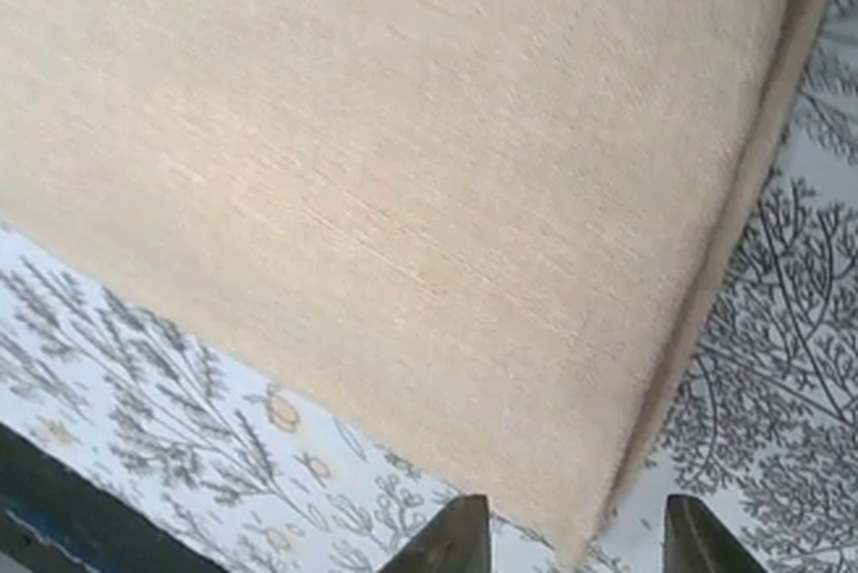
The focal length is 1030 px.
sideways offset of the cloth near <388, 58> from fingertips - left by 0.033 meters
tool tip to the cloth near <388, 58> along axis - 0.076 meters
